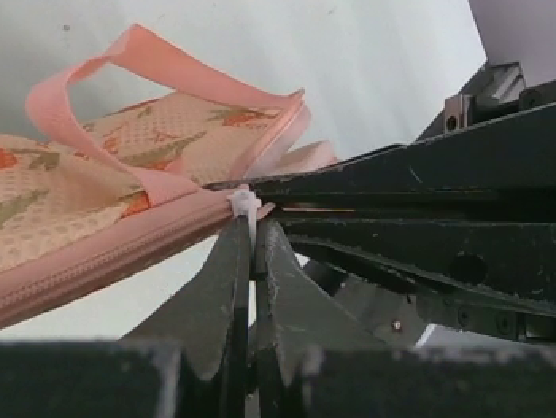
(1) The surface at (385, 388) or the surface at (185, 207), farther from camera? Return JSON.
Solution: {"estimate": "surface at (185, 207)"}
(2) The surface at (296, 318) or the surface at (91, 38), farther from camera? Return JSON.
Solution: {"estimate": "surface at (91, 38)"}
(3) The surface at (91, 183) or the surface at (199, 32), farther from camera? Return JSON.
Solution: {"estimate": "surface at (199, 32)"}
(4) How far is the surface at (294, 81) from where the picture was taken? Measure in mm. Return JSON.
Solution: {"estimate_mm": 511}
